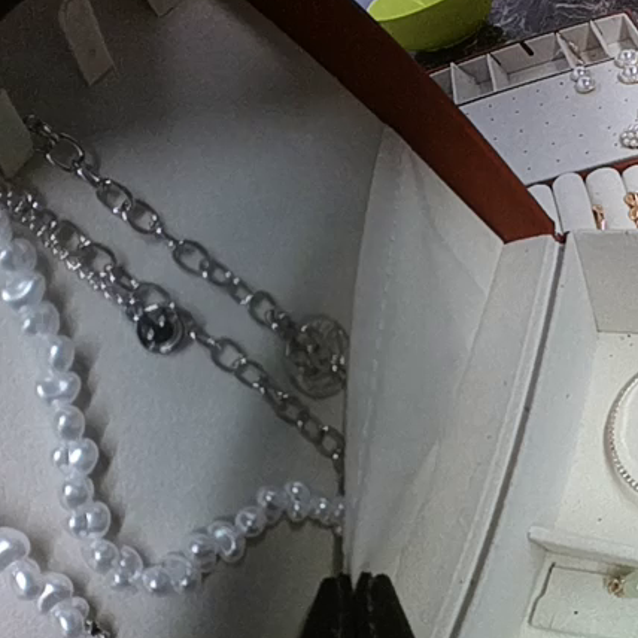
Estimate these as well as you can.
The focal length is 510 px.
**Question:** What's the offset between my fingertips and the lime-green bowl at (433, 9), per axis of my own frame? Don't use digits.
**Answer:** Right: six centimetres / up: seventeen centimetres / forward: thirty-four centimetres.

